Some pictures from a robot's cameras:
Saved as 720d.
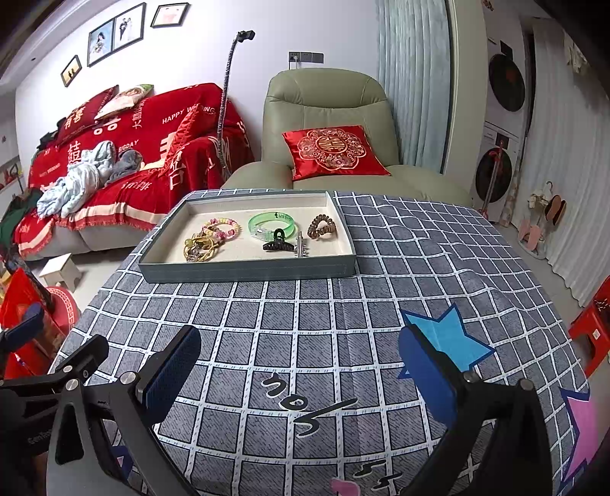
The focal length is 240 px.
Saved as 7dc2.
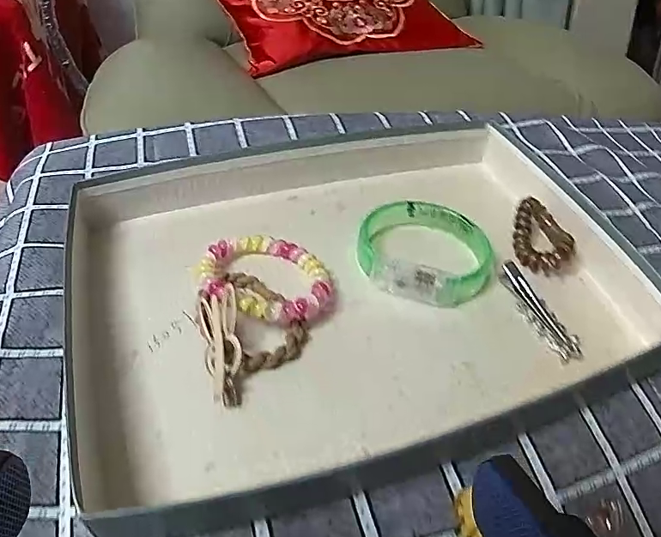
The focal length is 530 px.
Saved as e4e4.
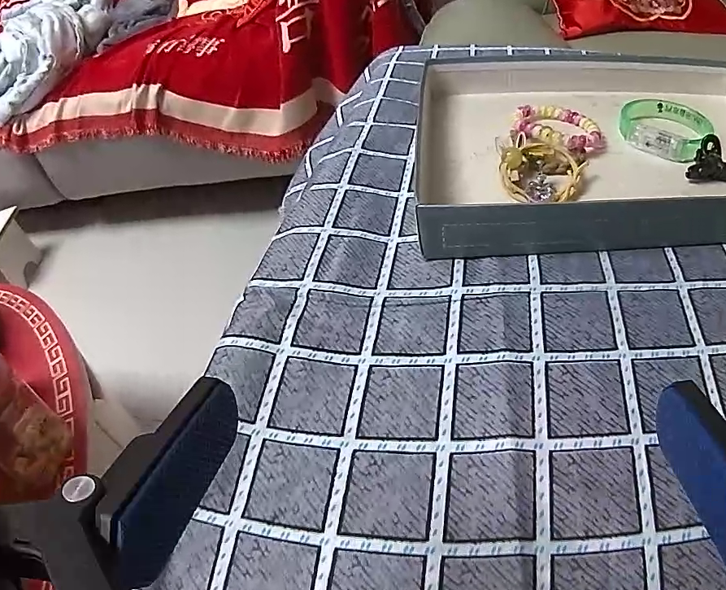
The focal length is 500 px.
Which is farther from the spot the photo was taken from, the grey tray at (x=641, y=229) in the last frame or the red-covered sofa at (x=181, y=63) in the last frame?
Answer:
The red-covered sofa is further.
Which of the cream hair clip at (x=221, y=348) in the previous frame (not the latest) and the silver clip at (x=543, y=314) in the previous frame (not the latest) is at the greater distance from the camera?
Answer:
The more distant is the silver clip.
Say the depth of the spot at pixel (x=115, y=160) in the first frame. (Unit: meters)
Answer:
Roughly 1.138 m from the viewpoint.
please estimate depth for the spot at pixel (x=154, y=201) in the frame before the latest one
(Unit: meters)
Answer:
Maybe 0.309 m.
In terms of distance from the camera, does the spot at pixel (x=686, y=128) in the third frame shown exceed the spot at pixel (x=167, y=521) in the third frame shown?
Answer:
Yes
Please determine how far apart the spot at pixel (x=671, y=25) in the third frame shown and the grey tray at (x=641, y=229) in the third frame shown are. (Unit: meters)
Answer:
Looks like 0.768 m.
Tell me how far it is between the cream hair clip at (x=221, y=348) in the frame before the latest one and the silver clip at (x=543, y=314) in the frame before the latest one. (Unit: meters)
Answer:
Roughly 0.161 m in a straight line.
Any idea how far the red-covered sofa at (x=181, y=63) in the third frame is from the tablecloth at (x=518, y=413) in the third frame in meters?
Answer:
approx 1.010 m
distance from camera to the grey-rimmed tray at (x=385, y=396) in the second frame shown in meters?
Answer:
Depth: 0.222 m.
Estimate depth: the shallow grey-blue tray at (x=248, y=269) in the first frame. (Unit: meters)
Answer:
Approximately 0.275 m.
